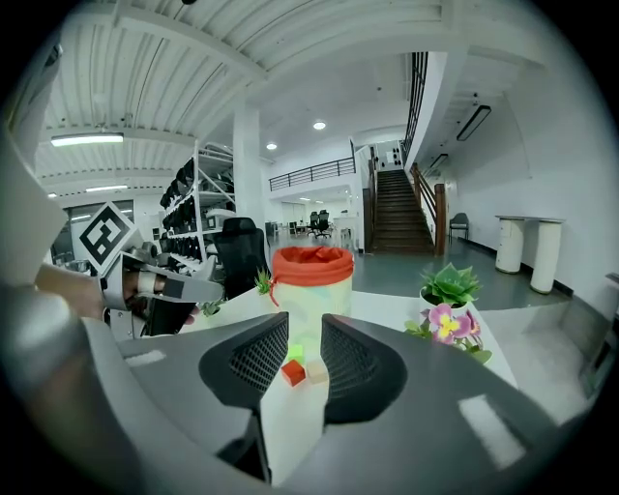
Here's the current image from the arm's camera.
| the spot at (312, 193) camera depth | 5.8 meters |
| d(the spot at (387, 243), the spot at (398, 279)) | 1.3 meters |
| the spot at (398, 279) depth value | 1.6 meters |
| real distance the spot at (261, 252) to the spot at (410, 125) | 4.8 meters |
| distant one of the spot at (224, 133), the spot at (410, 125) | the spot at (410, 125) |
